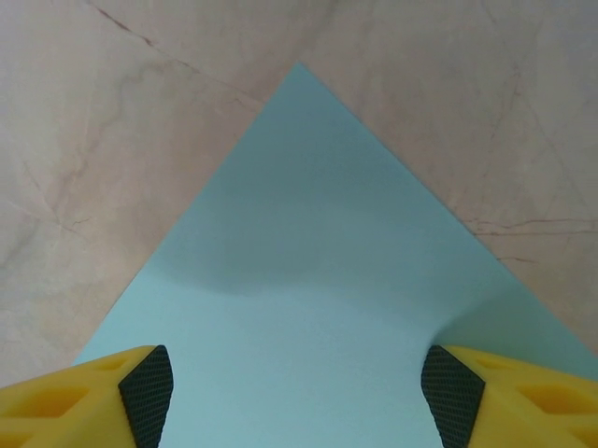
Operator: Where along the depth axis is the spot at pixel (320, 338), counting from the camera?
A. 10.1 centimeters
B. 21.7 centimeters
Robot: A.
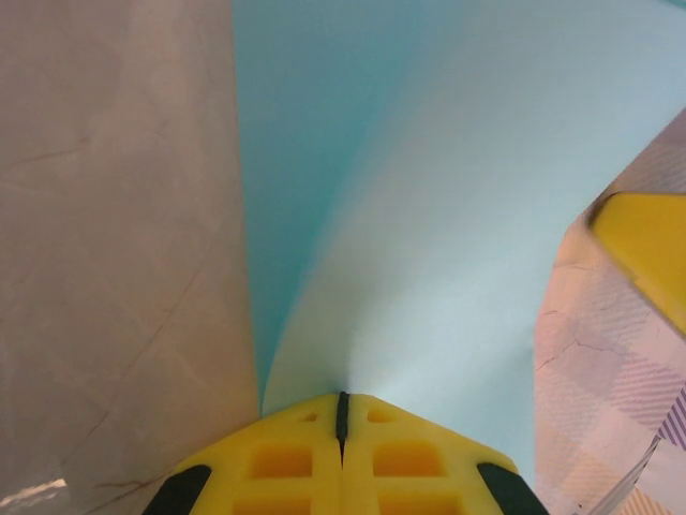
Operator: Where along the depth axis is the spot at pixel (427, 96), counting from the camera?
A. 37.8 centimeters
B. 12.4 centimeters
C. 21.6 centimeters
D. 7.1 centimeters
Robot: D.
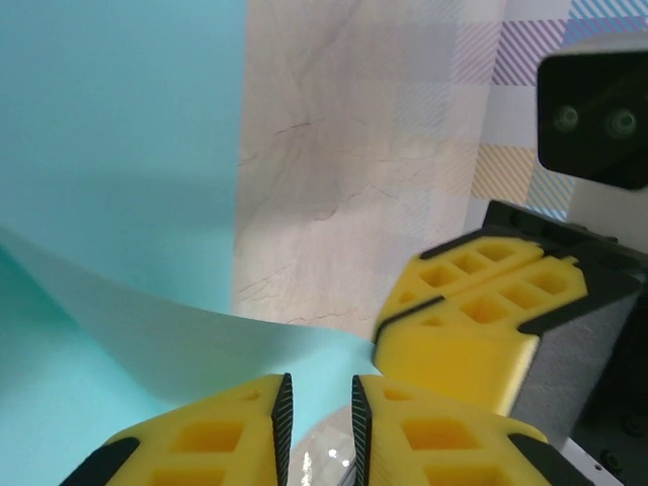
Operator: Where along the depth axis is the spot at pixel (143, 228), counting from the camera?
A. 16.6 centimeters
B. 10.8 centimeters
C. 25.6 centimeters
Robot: B.
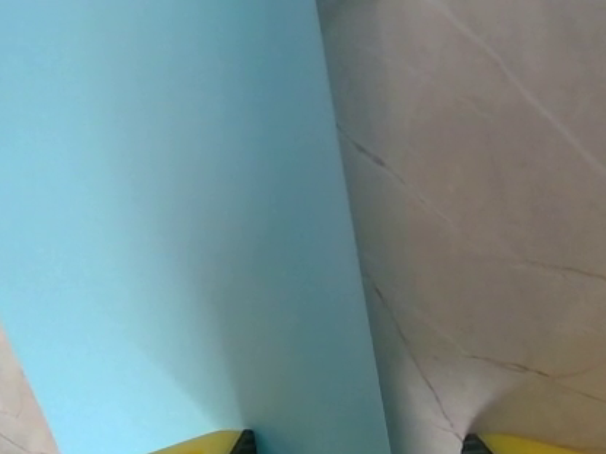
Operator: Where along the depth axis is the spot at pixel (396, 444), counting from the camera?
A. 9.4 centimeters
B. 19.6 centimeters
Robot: A.
